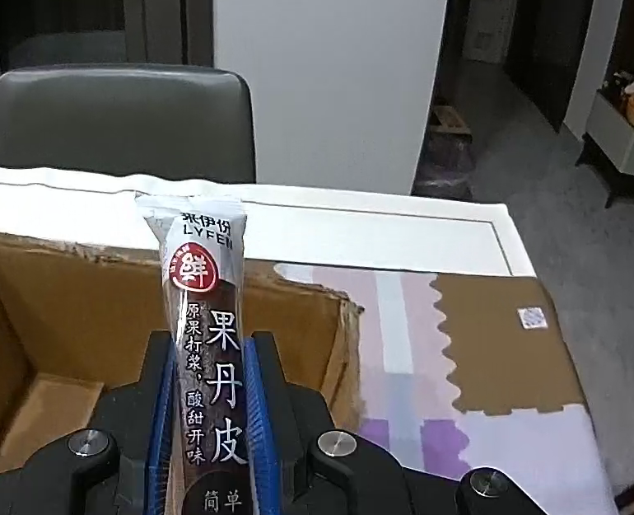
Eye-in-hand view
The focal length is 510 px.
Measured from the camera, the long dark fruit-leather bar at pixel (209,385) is 4.0 in away.
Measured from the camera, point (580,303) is 62.0 in away.
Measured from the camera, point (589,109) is 86.2 in away.
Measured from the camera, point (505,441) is 14.6 in away.
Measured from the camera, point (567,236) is 72.7 in away.
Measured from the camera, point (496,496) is 2.7 in away.
